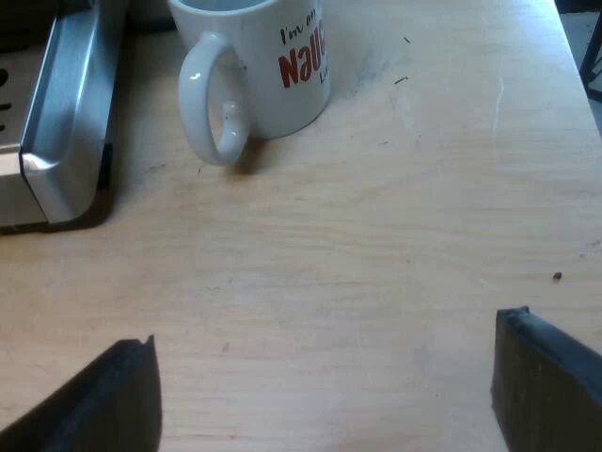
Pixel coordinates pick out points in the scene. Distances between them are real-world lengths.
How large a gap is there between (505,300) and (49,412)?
24.6 cm

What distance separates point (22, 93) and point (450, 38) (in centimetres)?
26.7

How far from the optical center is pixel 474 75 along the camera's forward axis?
14.40 inches

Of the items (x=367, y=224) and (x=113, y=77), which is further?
(x=113, y=77)

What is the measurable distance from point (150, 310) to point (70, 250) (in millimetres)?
69

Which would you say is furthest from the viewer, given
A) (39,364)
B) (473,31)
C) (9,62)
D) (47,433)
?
(473,31)

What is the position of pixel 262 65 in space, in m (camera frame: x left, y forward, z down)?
(0.025, 0.309, -0.092)

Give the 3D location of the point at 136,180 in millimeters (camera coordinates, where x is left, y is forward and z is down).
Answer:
(107, 360, -35)

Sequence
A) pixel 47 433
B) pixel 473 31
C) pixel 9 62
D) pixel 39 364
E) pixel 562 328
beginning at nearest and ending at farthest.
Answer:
pixel 47 433
pixel 562 328
pixel 39 364
pixel 9 62
pixel 473 31

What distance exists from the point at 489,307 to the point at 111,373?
0.228 metres

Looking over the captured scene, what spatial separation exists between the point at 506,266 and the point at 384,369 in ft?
0.275

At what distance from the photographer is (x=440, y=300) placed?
0.956ft

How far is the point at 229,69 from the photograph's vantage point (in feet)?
1.003

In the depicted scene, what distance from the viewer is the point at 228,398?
0.280m

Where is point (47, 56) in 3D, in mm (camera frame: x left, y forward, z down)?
(154, 341, -105)

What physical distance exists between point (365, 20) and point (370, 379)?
256 mm

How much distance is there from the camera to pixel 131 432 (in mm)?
94

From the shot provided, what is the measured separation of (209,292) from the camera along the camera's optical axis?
1.022 ft

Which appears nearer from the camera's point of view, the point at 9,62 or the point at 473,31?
the point at 9,62

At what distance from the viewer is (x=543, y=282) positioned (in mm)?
289

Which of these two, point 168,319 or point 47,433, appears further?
point 168,319

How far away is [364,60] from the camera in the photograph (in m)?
0.386

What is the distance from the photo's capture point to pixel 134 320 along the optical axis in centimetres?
30.9
